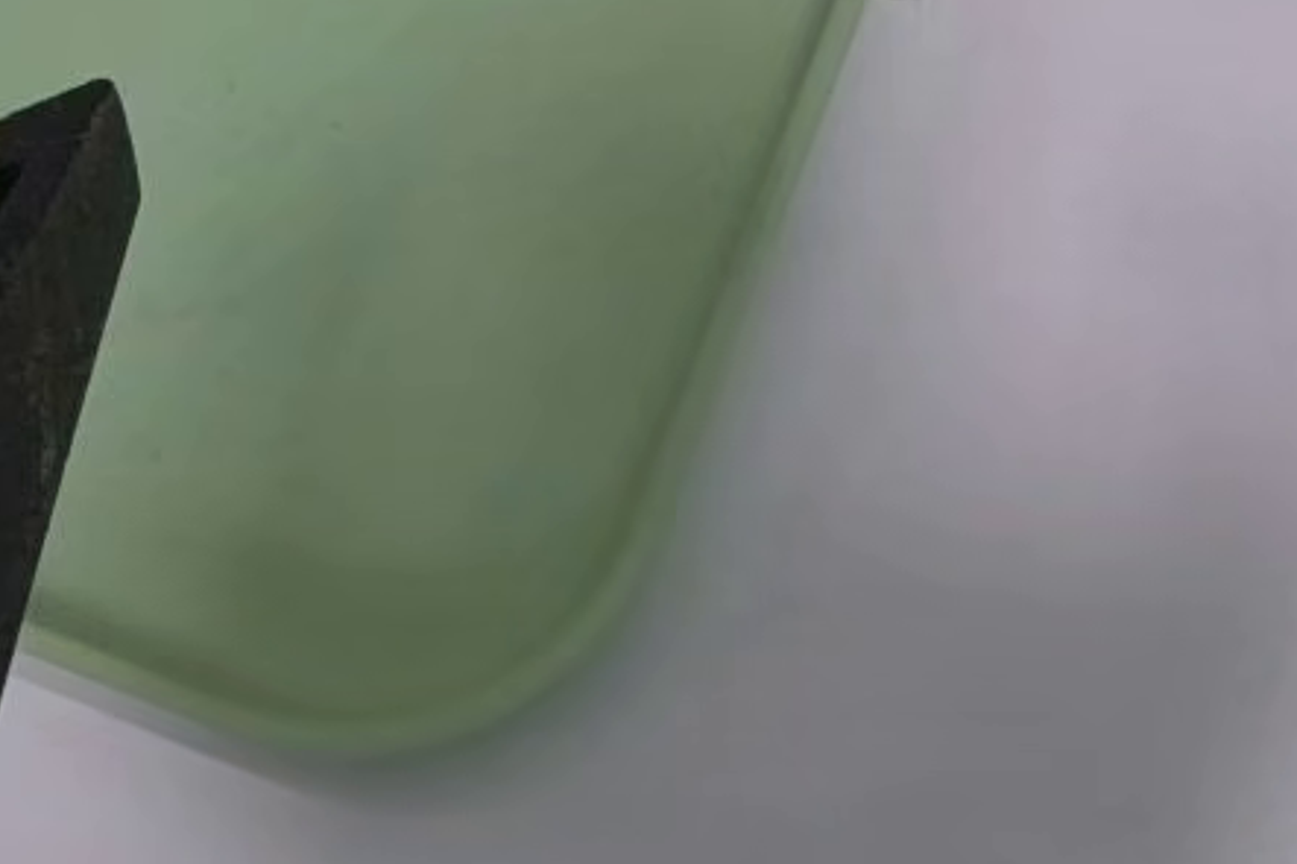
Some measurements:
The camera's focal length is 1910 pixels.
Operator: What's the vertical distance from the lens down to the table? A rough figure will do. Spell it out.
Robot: two hundred seven millimetres
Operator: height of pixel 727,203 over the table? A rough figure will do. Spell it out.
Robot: zero millimetres
